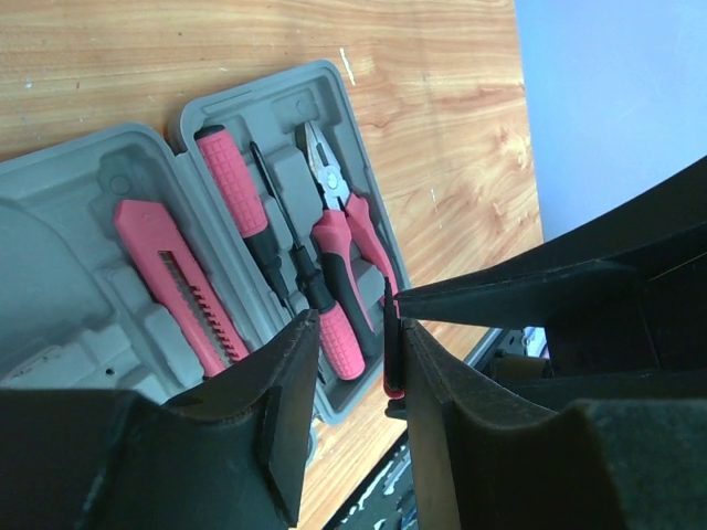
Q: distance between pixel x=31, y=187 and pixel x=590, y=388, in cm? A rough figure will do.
20 centimetres.
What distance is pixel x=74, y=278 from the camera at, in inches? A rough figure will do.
7 inches.
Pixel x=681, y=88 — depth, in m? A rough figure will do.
0.53 metres.
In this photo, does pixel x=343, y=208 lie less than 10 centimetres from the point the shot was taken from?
No.
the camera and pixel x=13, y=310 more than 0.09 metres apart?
Yes.
